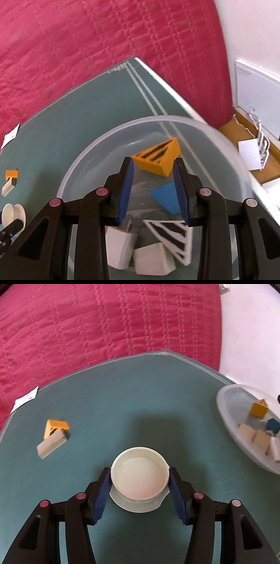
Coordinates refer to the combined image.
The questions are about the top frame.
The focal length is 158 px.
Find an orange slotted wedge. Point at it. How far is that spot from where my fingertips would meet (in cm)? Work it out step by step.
Where the fingertips would meet: at (153, 163), depth: about 12.9 cm
Orange slotted wedge: at (156, 159), depth: about 16.9 cm
Ahead = object depth - fingertip depth = 16.9 - 12.9 = 4.0 cm
Right of the fingertips: about 0.3 cm
Down from the fingertips: about 0.7 cm
Distance = sqrt(ahead^2 + right^2 + down^2) = sqrt(4.0^2 + 0.3^2 + 0.7^2) = 4.1 cm
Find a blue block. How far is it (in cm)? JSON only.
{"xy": [167, 197], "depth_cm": 14.5}
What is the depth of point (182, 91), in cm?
80.2
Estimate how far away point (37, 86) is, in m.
0.56
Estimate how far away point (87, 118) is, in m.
0.36
